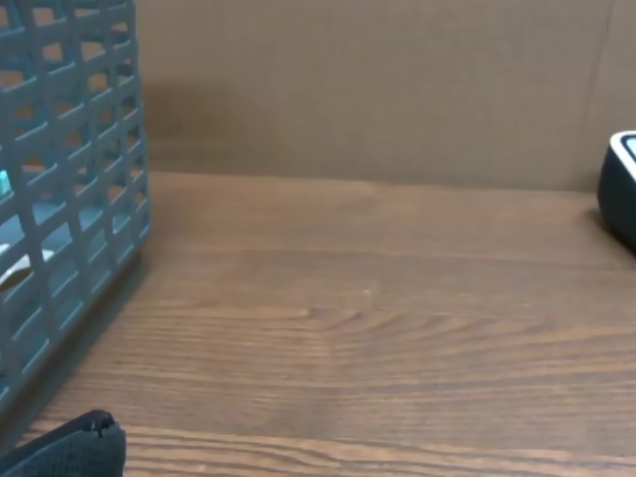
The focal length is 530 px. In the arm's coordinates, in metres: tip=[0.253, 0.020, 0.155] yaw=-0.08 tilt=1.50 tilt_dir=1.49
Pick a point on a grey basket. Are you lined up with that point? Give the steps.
Grey basket: at (5, 44)
Spot straight below the gripper: below the picture
Gap right in the picture ≈ -0.174 m
Gap up in the picture ≈ 0.182 m
Picture right, in the arm's axes = (cos(yaw), sin(yaw)) = (cos(-0.08), sin(-0.08)) = (0.997, -0.080)
Picture up, in the arm's axes = (-sin(yaw), cos(yaw)) = (0.080, 0.997)
Move = gap right * picture right + gap up * picture up = -0.174 * (0.997, -0.080) + 0.182 * (0.080, 0.997) = (-0.159, 0.195) m
New position = tip + move = (0.253, 0.020) + (-0.159, 0.195) = (0.094, 0.215) m
Distance to move = sqrt((-0.159)^2 + 0.195^2) = 0.252 m
Lined up (within 0.02 m)? 0.252 >= 0.02, so no
